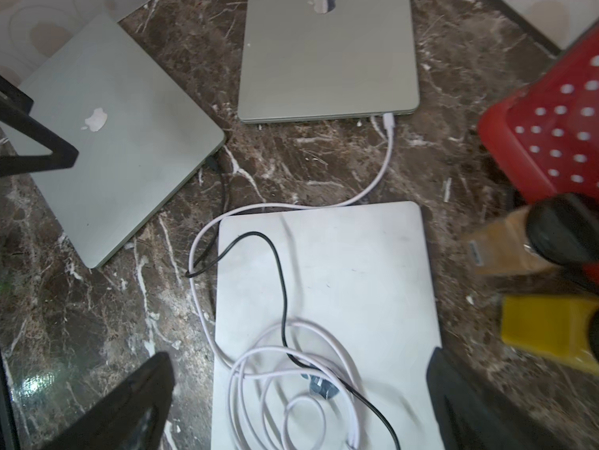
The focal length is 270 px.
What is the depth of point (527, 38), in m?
0.309
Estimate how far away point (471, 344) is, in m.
0.244
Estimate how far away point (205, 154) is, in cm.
31.6
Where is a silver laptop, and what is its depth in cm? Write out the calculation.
Position in the image: (110, 102)
Opposite edges: (42, 193), (165, 72)
Apparent size = √((165 - 42)² + (193 - 72)²) = 173 px
Real size ≈ 21.0 cm
Depth = focal length × real size / apparent size = 270 × 21.0 / 173 = 32.8 cm
